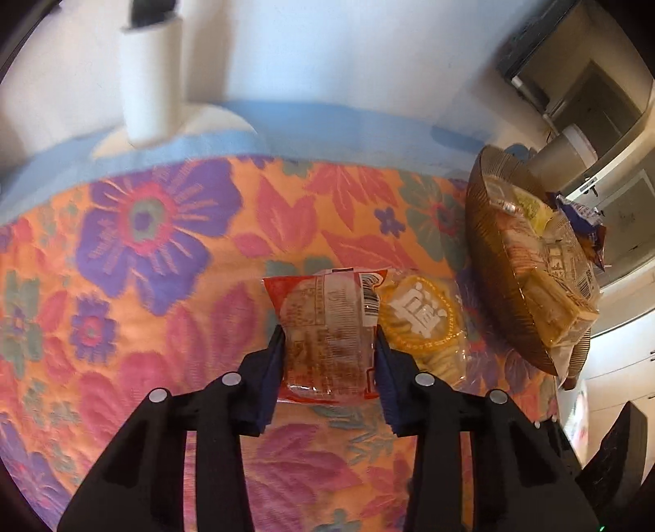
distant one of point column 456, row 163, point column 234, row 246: Point column 456, row 163
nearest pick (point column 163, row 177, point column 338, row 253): Point column 163, row 177
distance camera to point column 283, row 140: 20 cm
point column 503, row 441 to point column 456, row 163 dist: 37 cm
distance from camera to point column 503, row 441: 4 cm
